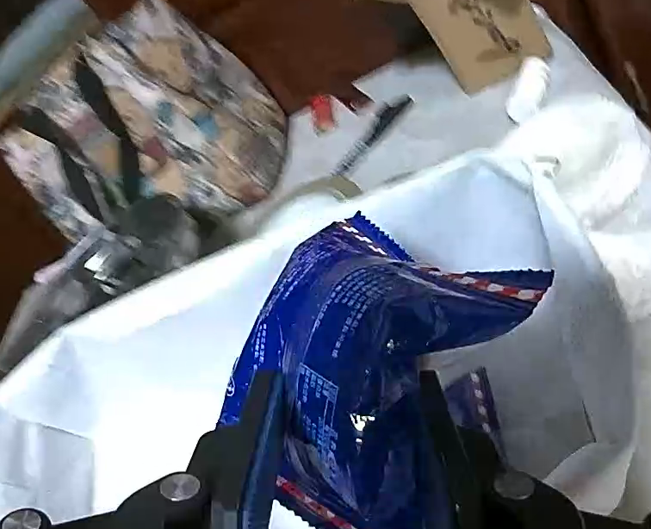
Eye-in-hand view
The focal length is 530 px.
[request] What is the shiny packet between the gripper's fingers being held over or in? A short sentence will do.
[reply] It is being held at the opening of a white bag.
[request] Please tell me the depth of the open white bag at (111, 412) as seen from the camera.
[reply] 314 mm
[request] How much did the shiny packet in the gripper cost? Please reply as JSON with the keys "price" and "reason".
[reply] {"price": null, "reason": "The photo doesn't show what the packet cost."}
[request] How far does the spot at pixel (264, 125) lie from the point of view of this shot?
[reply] 514 mm
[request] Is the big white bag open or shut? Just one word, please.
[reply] Open
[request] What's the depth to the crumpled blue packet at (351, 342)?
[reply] 106 mm
